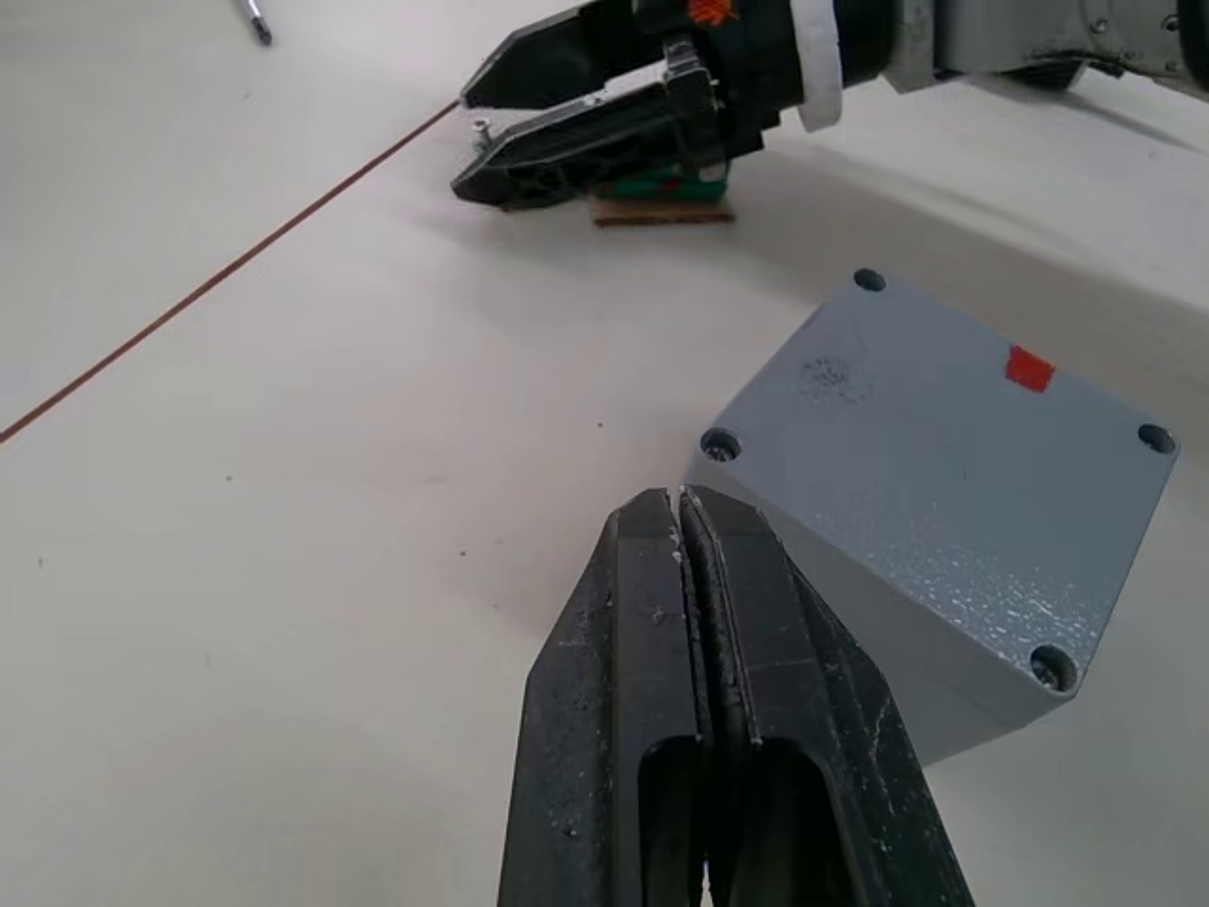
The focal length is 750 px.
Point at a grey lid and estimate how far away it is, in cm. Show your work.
Position in the image: (939, 409)
Opposite edges: (789, 340), (1096, 648)
Apparent span = √((1096 − 789)² + (648 − 340)²) = 435 px
Physical span ≈ 8.0 cm
Depth = focal length × physical span / apparent span = 750 × 8.0 / 435 = 13.8 cm
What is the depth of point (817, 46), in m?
0.206
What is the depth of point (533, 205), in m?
0.251
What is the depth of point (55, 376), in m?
0.215
